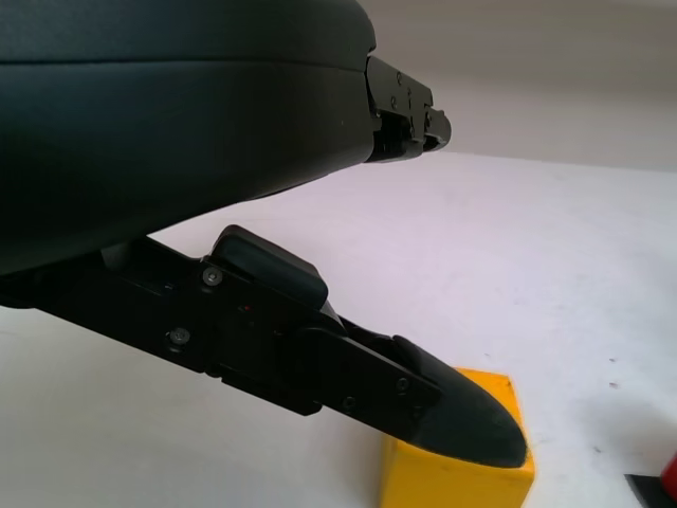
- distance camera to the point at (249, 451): 0.21 m
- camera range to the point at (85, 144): 0.05 m
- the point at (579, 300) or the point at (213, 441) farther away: the point at (579, 300)
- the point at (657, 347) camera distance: 0.28 m
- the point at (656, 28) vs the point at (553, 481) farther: the point at (656, 28)
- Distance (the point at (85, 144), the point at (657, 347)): 0.35 m
